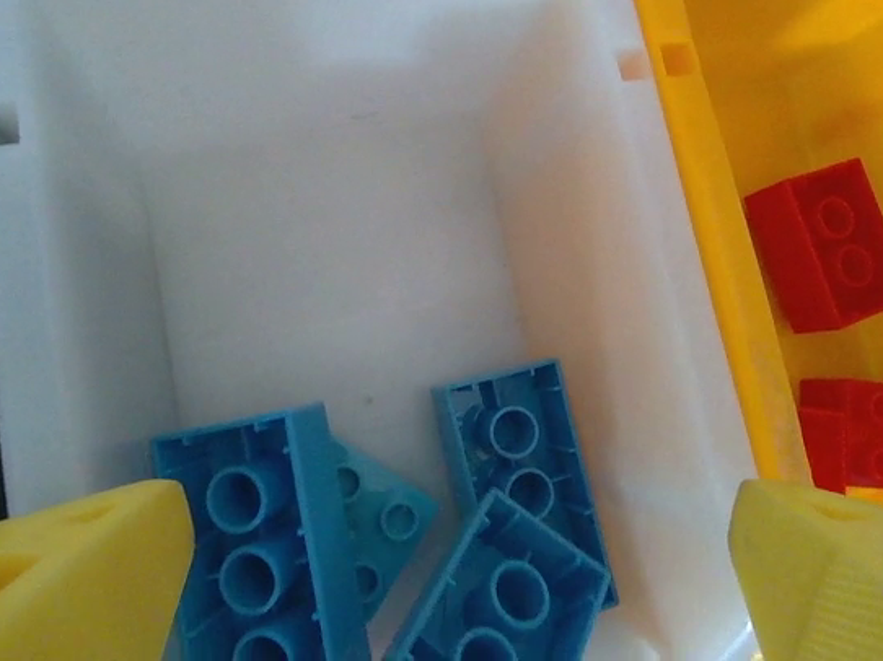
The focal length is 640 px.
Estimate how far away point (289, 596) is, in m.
0.127
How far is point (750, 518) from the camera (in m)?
0.087
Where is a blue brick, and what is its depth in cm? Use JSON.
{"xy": [271, 583], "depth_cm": 12.8}
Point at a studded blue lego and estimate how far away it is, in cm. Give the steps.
Location: (505, 424)
Endpoints: (454, 494), (582, 462)
Span in pixels = √((582 - 454)² + (494 - 462)²) = 132 px
Real span ≈ 3.4 cm
Depth = focal length · real span / span in pixels = 640 · 3.4 / 132 = 16.5 cm
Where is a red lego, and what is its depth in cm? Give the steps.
Location: (831, 262)
Endpoints: (797, 177), (855, 322)
Span in pixels = √((855 - 797)² + (322 - 177)²) = 156 px
Real span ≈ 4.8 cm
Depth = focal length · real span / span in pixels = 640 · 4.8 / 156 = 19.7 cm
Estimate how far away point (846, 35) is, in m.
0.201
